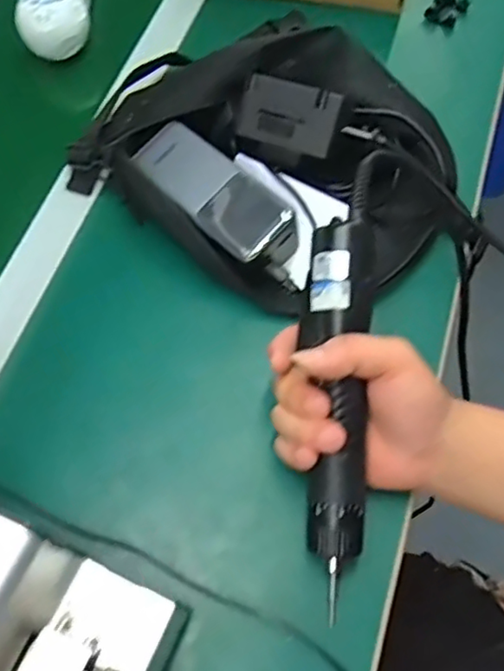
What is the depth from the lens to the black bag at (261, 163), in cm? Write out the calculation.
Opposite edges: (142, 64), (433, 243)
Actual size across the view ~ 26.5 cm
Size in pixels = sqrt((433 - 142)**2 + (243 - 64)**2) = 342 px
Focal length ~ 600 px
Depth = focal length * actual size / size in pixels = 600 * 26.5 / 342 = 46.5 cm
